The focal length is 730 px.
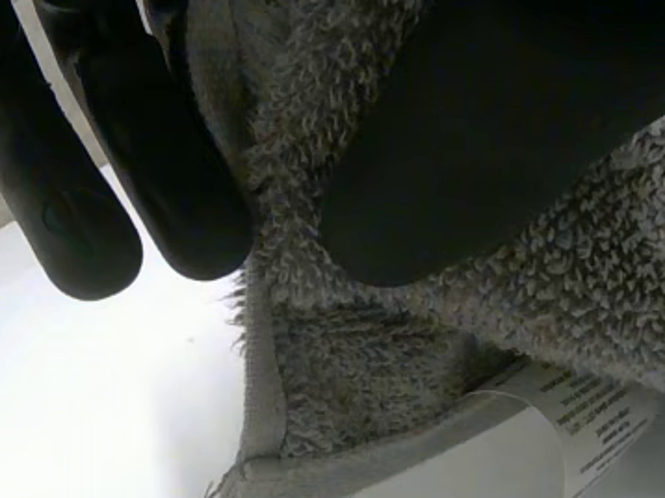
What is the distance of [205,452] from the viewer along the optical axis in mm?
243

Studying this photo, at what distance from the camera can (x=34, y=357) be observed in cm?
36.4

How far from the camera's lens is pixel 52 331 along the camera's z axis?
0.384 meters

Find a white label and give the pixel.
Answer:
[586,430]

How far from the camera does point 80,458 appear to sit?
0.884 feet

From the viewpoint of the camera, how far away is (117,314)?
0.363 metres
